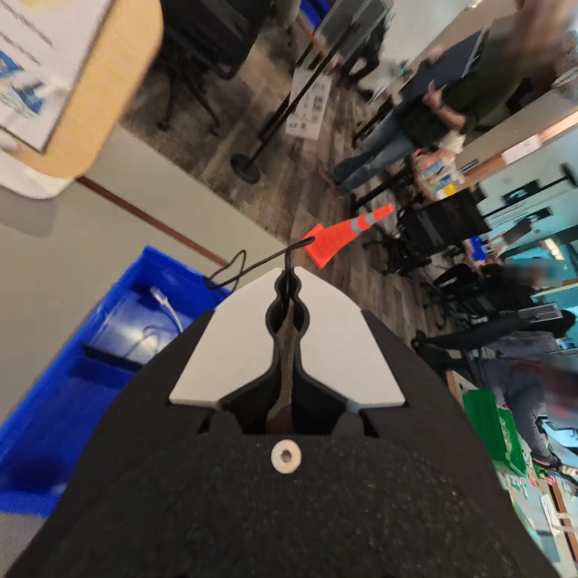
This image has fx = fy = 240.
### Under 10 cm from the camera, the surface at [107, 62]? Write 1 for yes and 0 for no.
0

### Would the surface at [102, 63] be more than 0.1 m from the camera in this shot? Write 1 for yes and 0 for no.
1

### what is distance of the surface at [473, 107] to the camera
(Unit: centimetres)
175.0

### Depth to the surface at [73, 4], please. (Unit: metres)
0.221

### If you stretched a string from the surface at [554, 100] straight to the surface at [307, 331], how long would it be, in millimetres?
7054

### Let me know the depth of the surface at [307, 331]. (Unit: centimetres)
8.5

